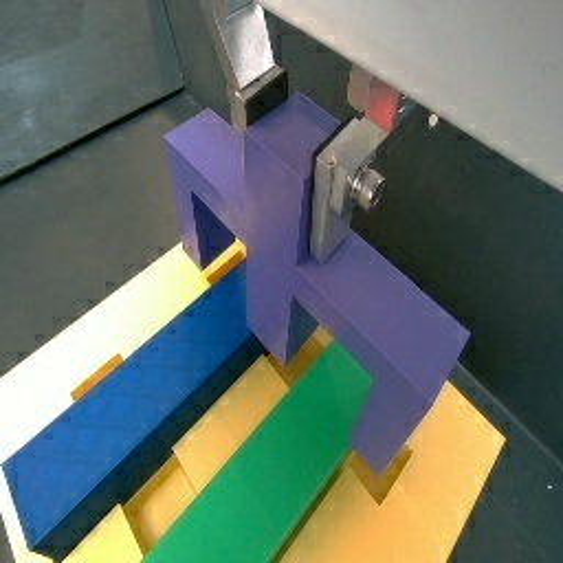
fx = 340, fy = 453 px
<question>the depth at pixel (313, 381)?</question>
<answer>18.8cm</answer>
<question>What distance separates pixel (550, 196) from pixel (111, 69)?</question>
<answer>45.9cm</answer>
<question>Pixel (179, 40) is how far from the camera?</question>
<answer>44.6cm</answer>
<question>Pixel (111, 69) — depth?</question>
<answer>42.2cm</answer>
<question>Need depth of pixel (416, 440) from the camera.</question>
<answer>20.4cm</answer>
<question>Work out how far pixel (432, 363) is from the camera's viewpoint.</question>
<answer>12.3cm</answer>
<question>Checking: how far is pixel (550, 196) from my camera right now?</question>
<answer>21.4cm</answer>
